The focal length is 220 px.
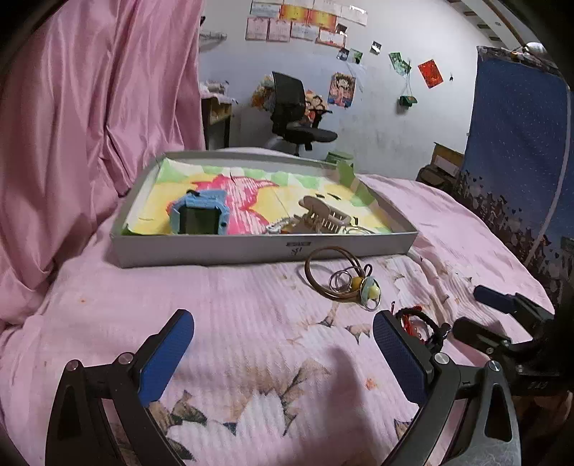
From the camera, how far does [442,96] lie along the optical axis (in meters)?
1.649

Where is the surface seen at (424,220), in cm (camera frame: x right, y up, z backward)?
(29.5, 6.2, -39.0)

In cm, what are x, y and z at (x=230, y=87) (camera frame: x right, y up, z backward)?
(-49.0, 149.6, -159.0)

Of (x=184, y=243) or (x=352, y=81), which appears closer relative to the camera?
(x=184, y=243)

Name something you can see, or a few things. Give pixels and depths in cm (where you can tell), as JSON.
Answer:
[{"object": "blue patterned cloth", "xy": [517, 151]}, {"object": "blue watch", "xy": [199, 217], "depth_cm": 18.1}, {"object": "grey shallow box", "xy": [251, 247], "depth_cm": 18.2}, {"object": "pale pendant", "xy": [344, 283], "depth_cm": 19.2}, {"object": "pink curtain", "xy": [90, 125]}]

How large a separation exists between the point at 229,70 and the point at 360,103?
1314mm

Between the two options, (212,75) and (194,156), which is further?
(212,75)

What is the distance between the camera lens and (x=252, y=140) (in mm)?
1938

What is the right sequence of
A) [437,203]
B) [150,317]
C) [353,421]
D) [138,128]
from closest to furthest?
[353,421], [150,317], [437,203], [138,128]

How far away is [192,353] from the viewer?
0.098m

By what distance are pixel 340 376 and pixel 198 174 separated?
0.337m

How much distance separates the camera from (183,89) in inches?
27.40

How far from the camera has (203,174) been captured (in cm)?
32.9

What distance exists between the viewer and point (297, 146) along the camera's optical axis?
1.763 metres

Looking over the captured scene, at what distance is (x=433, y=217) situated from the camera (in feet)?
1.387

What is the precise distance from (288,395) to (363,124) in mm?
2443

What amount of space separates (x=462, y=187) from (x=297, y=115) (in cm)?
143.4

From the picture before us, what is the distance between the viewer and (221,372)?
0.309 ft
